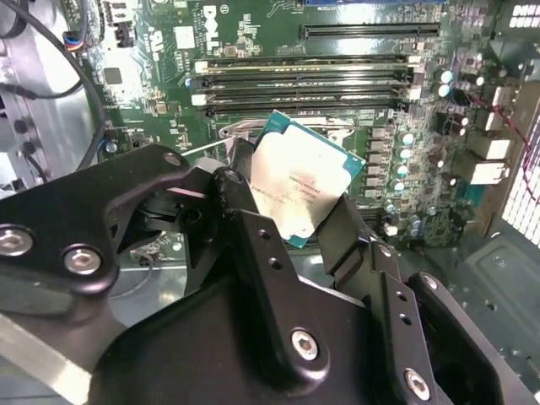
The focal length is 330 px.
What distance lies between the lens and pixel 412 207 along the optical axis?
0.969ft

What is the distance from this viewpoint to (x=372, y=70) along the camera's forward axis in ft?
0.776

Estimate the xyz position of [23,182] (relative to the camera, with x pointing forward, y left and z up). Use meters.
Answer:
(0.183, 0.136, 0.010)

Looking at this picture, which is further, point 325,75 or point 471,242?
point 471,242

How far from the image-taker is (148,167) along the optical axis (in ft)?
0.311

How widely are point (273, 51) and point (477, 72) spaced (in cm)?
15.0

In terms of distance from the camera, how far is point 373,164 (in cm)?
26.9

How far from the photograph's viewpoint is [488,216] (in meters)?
0.272

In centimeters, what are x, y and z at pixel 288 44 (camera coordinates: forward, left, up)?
(22.7, -1.3, 10.7)

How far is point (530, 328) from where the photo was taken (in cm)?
20.4

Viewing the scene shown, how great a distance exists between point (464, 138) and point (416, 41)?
89mm

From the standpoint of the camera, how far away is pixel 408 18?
0.732 ft

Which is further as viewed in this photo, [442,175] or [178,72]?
[442,175]

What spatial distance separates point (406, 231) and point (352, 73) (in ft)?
0.504

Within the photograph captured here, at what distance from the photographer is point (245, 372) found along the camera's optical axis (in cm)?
6.0

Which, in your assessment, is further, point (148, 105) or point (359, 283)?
point (148, 105)

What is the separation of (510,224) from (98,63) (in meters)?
0.321

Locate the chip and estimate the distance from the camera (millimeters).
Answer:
(295, 181), 142 millimeters
